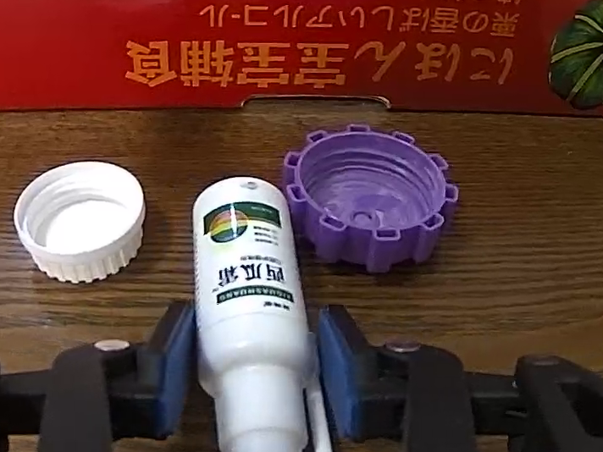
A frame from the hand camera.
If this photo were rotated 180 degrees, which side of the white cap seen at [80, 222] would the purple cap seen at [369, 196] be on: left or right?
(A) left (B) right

A

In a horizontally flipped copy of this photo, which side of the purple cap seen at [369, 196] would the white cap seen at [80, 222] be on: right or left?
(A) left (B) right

B

